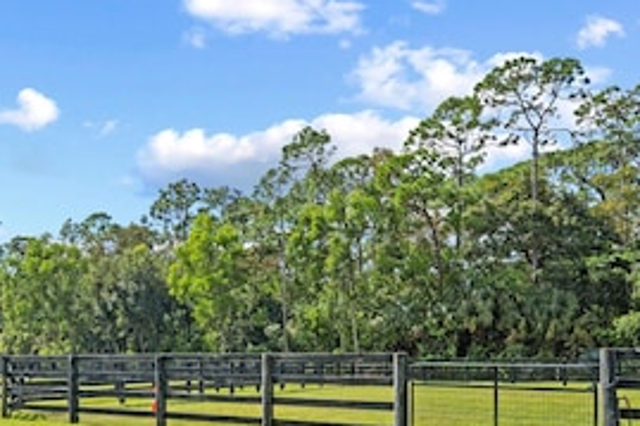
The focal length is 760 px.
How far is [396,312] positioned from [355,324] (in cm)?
195

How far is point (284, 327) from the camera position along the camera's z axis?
38.8 meters

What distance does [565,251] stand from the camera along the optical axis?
39939mm

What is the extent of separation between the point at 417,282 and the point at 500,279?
3777mm

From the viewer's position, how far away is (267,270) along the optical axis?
43214 millimetres

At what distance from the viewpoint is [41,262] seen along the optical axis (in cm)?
4473

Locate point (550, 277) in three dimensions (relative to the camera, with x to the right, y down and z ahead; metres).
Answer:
(10.66, 3.27, 38.94)

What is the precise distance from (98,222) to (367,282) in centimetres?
2626

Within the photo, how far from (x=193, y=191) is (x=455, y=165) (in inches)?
764

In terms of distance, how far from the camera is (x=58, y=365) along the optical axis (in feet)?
37.6

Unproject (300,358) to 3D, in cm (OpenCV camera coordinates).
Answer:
(-25, 182, 951)

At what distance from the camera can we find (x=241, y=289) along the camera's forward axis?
1571 inches

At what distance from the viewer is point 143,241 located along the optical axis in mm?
53409

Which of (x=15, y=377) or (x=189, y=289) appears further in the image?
(x=189, y=289)

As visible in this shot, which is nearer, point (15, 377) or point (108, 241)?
point (15, 377)

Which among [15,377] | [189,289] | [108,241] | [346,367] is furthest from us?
[108,241]

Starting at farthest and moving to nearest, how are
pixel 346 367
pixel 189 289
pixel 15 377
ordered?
pixel 189 289
pixel 15 377
pixel 346 367

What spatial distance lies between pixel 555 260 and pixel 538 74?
921cm

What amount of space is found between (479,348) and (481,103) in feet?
42.2

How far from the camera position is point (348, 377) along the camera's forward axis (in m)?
9.29

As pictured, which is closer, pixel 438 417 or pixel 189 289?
pixel 438 417

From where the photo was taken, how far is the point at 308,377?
957 cm

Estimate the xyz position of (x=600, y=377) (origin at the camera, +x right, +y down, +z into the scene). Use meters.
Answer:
(2.64, 1.62, 7.82)
